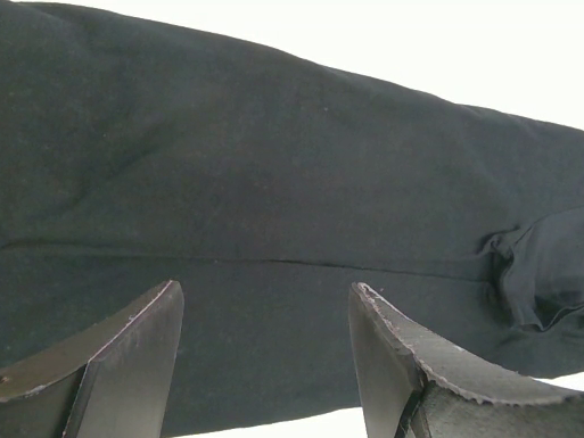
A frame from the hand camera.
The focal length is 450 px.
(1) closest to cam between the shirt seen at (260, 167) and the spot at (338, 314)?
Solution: the shirt seen at (260, 167)
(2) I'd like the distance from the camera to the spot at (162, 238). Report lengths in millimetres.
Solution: 255 millimetres
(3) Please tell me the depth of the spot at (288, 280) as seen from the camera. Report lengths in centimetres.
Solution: 30.0 centimetres
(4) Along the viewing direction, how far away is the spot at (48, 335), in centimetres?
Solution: 23.4 centimetres
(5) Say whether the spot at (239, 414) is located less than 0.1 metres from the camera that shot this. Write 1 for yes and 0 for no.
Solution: 0
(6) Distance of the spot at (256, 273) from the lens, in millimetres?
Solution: 289 millimetres
